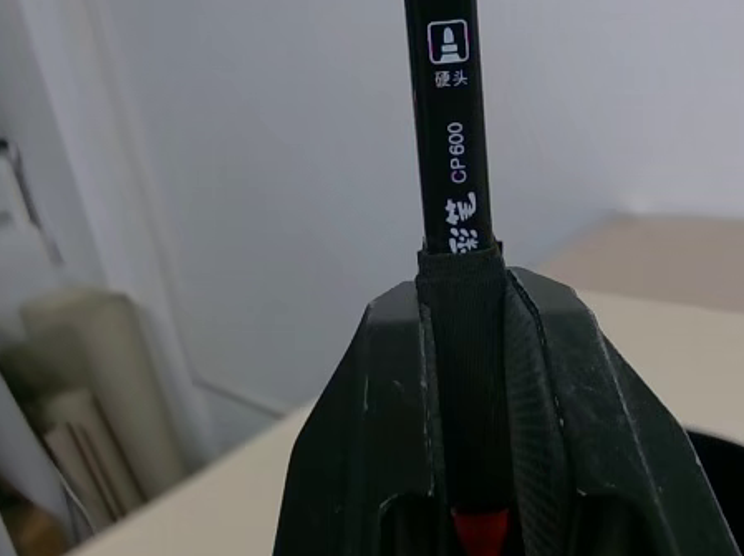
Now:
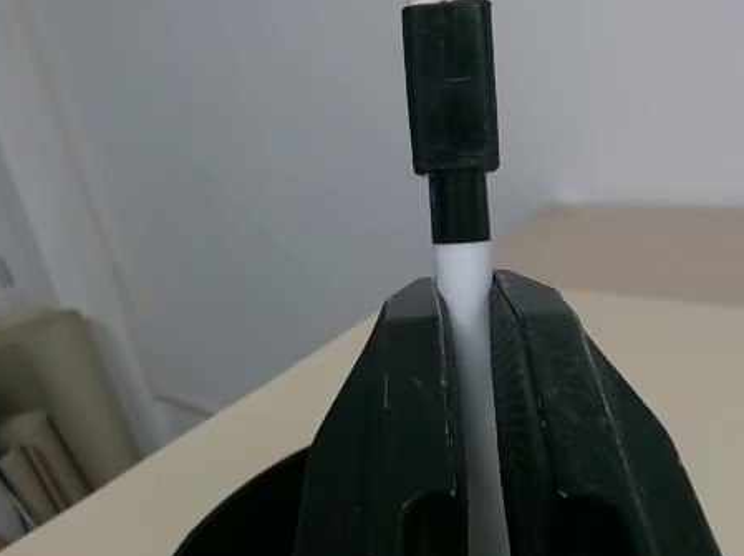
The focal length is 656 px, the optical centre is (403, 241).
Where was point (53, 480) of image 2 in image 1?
[97, 460]
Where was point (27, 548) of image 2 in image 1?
[130, 527]
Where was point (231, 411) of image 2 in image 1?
hidden
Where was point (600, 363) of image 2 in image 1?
on the gripper
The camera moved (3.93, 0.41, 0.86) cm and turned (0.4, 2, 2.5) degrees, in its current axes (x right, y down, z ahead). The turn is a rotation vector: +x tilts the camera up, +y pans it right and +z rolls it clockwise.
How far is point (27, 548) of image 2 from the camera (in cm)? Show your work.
In image 1: (130, 527)
Lens distortion: small
Corrected for the turn = (130, 527) rotated by (-0.4, -2, -2.5) degrees = (115, 549)
Parallax in x = 115 − 27 = 88 px
Pixels from centre = 115 − 403 = -288 px
Depth = (focal length × move right − pixels from centre × move ahead) / parallax = (656 × 3.93 − (-288) × 0.86) / 88 = (2578.08 − (-247.68)) / 88 = 2825.76 / 88 = 32.1 cm
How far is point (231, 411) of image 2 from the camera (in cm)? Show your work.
In image 1: hidden, so can't triangulate
Estimated depth ≈ 40.4 cm
